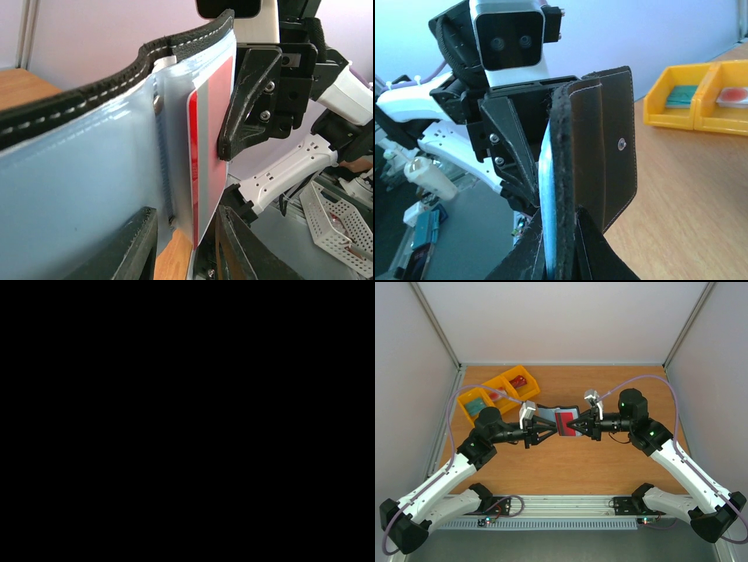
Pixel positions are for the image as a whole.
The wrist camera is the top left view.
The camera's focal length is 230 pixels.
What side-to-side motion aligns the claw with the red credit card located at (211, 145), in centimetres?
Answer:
1.1 cm right
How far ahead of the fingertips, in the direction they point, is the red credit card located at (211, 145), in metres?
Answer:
0.018 m
